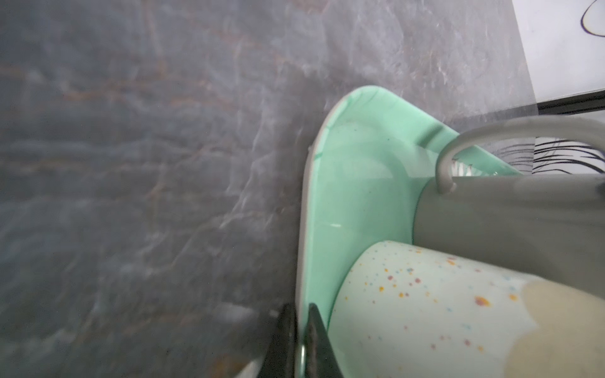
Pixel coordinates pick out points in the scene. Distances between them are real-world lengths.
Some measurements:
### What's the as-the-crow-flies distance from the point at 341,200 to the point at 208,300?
Roughly 7.4 centimeters.

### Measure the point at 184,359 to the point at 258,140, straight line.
Estimated: 7.8 centimeters.

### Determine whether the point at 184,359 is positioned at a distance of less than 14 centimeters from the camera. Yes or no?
yes

